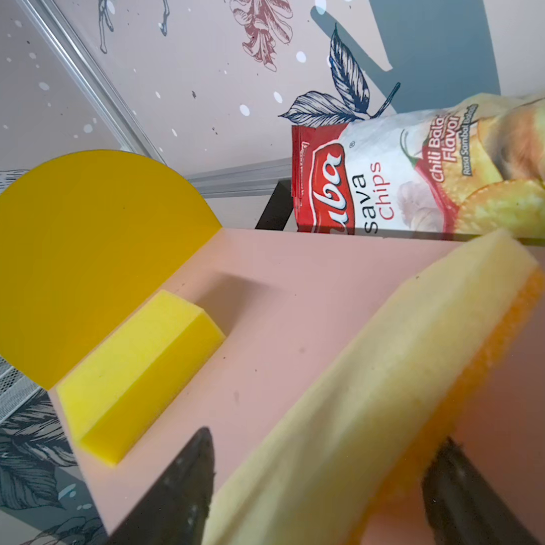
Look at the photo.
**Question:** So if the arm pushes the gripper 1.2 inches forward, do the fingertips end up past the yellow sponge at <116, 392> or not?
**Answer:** No

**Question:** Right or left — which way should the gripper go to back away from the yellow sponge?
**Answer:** Right

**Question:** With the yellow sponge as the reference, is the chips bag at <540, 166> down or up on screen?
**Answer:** Up

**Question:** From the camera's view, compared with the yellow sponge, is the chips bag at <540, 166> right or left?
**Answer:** Right

